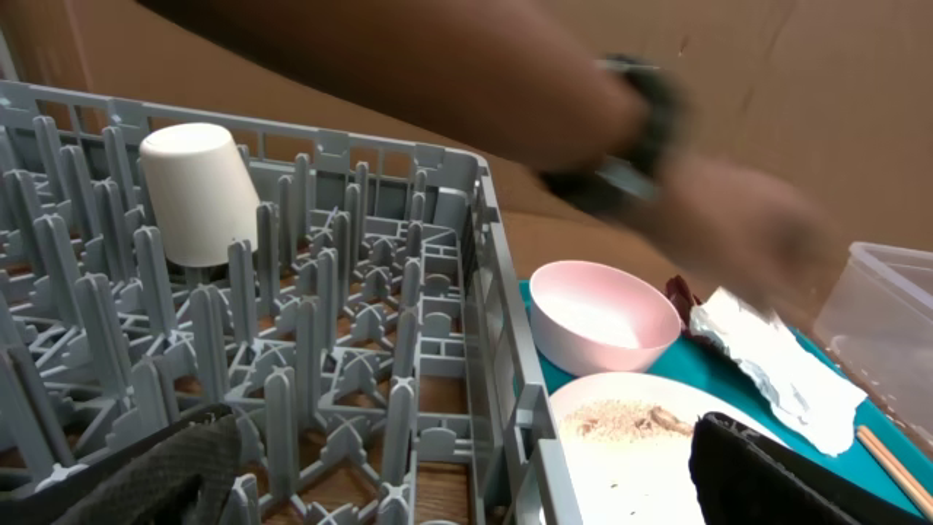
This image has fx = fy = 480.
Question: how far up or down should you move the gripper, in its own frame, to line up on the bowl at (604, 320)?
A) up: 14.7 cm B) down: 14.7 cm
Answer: B

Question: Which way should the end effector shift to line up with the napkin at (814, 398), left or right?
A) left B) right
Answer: B

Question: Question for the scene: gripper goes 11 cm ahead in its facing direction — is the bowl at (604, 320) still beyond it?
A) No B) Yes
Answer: B

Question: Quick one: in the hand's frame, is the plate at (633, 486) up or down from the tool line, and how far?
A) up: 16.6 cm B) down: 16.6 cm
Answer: B

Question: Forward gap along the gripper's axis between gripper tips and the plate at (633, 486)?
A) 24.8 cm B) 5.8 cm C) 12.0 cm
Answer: C

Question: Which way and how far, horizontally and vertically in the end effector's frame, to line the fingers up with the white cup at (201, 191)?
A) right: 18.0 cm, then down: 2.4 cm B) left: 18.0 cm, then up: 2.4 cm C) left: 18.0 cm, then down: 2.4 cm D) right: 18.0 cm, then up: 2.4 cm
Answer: C

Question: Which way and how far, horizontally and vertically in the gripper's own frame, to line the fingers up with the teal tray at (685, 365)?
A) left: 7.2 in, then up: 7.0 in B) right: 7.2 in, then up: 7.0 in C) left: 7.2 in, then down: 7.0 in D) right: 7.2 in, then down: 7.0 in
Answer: D

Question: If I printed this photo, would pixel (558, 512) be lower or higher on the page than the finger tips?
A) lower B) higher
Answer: A

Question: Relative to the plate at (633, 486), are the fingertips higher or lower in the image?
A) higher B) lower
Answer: A

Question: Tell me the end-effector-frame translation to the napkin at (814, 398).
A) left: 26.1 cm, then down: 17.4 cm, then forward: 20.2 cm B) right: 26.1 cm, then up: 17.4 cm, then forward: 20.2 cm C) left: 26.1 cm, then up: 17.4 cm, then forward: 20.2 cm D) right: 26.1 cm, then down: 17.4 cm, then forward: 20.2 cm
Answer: D

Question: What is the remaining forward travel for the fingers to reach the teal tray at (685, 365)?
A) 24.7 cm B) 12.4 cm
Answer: A

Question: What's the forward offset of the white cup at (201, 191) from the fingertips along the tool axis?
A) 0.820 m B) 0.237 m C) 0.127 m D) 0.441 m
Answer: B

